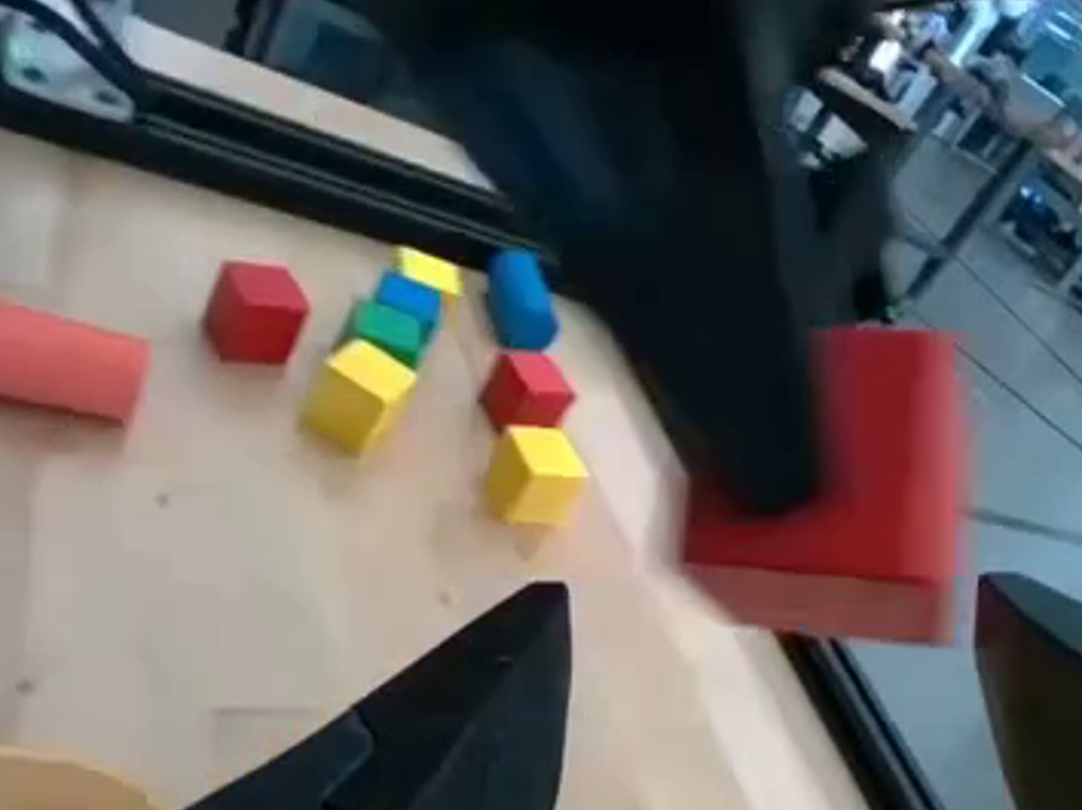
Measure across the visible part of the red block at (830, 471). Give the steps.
Real span ≈ 3.6 cm
Edges: (819, 634), (840, 326)
Span in the image = √((840 − 819)² + (634 − 326)²) = 309 px
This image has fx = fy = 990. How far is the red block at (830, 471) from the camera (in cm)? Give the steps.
Depth = focal length × real span ÷ span in the image = 990 × 3.6 ÷ 309 = 11.5 cm
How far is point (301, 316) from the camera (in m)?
0.41
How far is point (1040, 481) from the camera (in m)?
3.61
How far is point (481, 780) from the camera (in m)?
0.07
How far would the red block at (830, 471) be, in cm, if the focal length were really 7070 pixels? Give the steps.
Depth = focal length × real span ÷ span in the image = 7070 × 3.6 ÷ 309 = 82.4 cm
